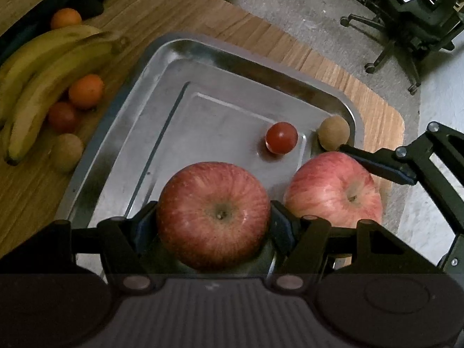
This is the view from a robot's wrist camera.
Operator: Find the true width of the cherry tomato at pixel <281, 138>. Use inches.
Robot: 1 inch
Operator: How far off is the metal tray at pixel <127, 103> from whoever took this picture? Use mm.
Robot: 191 millimeters
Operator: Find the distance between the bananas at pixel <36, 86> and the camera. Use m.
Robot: 0.17 meters
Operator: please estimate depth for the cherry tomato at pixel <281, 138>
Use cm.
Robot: 19 centimeters
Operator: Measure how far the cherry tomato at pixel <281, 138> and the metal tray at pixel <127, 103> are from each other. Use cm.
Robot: 12 centimeters
